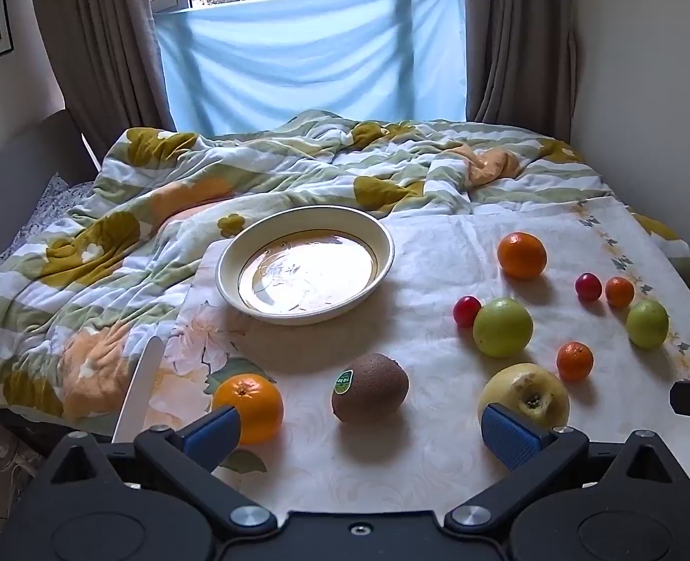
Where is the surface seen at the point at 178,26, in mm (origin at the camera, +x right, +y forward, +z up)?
(-705, 1210, 1096)

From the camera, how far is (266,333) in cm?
36.6

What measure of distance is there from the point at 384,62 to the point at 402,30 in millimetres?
164

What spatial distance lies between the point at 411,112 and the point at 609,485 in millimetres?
1688

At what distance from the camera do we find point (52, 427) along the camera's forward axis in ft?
2.59

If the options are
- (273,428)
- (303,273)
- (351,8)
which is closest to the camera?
(273,428)

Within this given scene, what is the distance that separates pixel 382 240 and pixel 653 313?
0.31m

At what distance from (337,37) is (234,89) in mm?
487

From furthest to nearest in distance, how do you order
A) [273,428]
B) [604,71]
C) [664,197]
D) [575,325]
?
[604,71] → [664,197] → [575,325] → [273,428]

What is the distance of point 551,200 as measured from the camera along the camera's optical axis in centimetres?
85.5

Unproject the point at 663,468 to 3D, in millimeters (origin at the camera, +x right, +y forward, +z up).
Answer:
(77, 57, -43)

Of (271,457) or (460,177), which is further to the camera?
(460,177)

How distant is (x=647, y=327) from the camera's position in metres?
0.28

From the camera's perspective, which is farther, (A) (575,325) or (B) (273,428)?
(A) (575,325)

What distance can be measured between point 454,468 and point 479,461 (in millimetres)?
21

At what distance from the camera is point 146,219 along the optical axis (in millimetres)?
905

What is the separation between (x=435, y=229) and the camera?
1.548 feet

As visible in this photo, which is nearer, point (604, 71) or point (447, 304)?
point (447, 304)

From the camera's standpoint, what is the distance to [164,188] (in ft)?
2.99

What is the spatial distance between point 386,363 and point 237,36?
156.0 centimetres

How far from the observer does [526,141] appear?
108.9 cm

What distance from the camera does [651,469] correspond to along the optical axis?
62mm

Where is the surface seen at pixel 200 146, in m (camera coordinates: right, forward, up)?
(-0.426, 1.003, 0.403)
